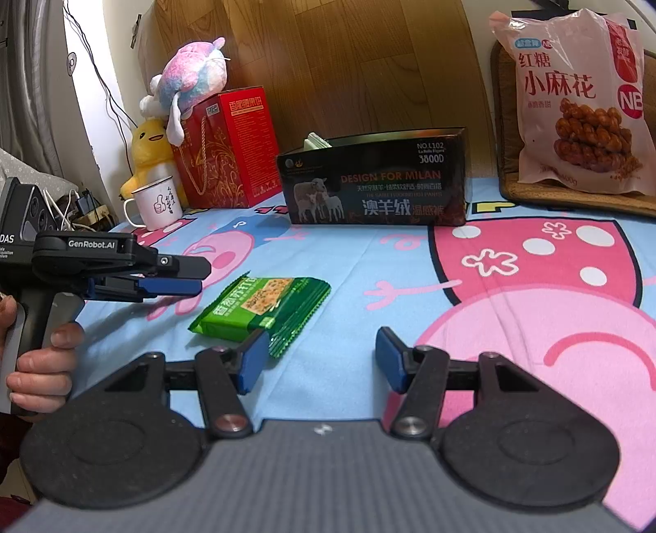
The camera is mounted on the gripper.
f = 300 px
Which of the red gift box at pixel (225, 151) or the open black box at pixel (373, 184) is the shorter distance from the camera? the open black box
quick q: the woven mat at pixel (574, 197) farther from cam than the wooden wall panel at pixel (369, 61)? no
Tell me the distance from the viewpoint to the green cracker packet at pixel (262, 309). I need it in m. approx. 0.18 meters
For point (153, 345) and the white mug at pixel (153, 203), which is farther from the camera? the white mug at pixel (153, 203)
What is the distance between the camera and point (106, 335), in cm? approx. 23 centimeters
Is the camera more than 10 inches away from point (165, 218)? yes
